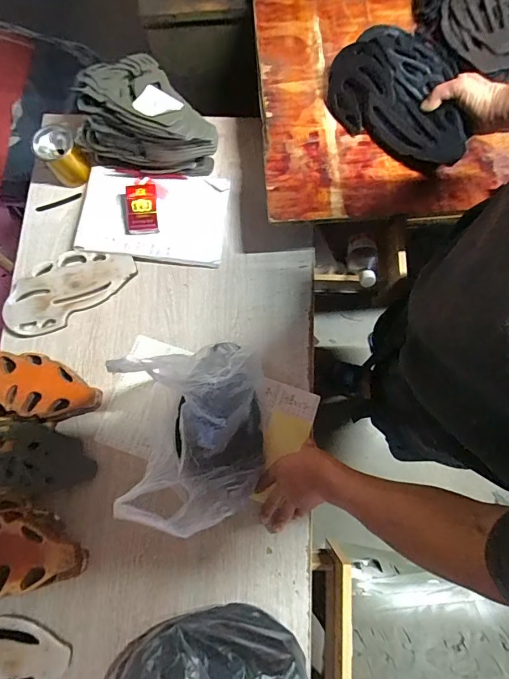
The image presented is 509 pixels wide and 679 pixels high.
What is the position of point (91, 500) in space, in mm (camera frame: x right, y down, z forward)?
(-277, 274, 696)

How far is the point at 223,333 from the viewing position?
750 mm

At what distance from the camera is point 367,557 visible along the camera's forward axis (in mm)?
1204

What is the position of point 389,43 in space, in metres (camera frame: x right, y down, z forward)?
(0.207, -0.455, 0.630)

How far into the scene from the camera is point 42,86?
1.408 meters

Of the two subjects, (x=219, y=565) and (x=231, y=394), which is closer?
(x=231, y=394)

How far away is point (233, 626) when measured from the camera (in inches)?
23.06

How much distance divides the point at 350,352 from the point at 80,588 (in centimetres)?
110.3

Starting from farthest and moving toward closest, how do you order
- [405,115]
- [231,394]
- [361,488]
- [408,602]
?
[408,602] > [405,115] > [231,394] > [361,488]

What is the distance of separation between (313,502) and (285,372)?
0.742 ft

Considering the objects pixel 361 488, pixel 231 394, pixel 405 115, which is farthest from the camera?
pixel 405 115

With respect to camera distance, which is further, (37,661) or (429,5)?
(429,5)

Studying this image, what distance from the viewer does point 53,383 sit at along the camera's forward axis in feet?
2.208

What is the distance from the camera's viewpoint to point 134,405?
722 millimetres

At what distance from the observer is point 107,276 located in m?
0.762

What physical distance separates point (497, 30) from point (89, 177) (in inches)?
30.27

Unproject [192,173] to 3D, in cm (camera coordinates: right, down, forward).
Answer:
(-12.4, -33.4, 82.5)

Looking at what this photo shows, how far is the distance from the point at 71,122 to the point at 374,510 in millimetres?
945

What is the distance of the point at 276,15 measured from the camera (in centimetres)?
73.1

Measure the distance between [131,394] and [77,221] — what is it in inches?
14.62

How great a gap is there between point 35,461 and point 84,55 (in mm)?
1603

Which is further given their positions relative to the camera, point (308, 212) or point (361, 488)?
point (308, 212)

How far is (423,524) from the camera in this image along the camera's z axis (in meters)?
0.403
